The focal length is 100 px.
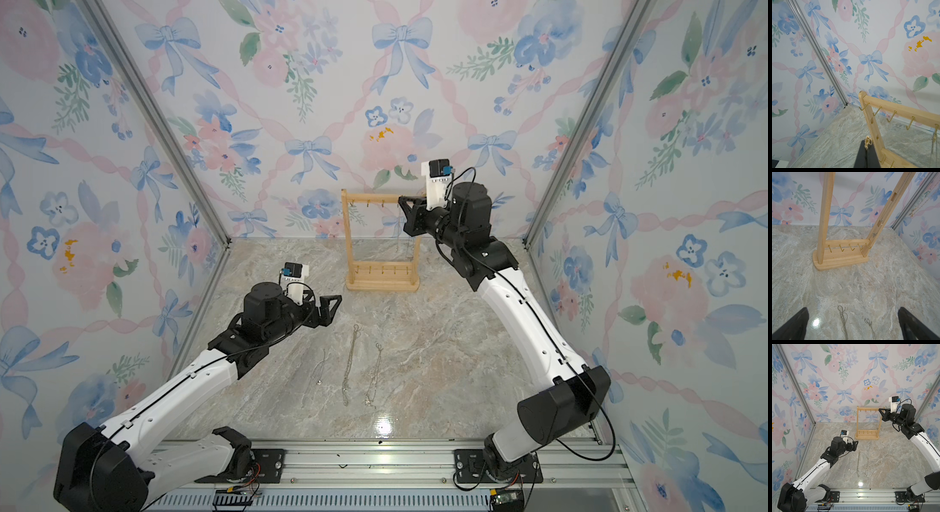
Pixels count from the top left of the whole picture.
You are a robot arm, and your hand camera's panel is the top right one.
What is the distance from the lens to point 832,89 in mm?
873

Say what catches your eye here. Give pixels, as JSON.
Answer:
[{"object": "necklace", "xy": [868, 141]}, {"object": "brass hooks", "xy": [893, 116]}]

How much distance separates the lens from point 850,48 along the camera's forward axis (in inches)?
21.78

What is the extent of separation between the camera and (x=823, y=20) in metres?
0.573

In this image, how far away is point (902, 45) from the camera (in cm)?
36.8

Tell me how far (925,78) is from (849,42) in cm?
38.8

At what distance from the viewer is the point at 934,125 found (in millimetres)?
172

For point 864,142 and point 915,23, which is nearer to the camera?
point 864,142

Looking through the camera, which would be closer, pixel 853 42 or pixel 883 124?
pixel 853 42

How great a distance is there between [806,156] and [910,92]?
692 mm

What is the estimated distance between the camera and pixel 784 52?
0.631 m

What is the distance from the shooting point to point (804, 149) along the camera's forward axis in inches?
30.05

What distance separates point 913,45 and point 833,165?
0.640 metres

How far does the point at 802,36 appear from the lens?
68.6 centimetres

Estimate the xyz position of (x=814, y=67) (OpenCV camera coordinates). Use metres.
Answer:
(-0.277, -0.106, 0.758)

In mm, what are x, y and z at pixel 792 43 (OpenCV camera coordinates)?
(-360, -216, 655)

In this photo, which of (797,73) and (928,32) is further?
(797,73)

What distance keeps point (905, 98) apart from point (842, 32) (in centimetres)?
43.9
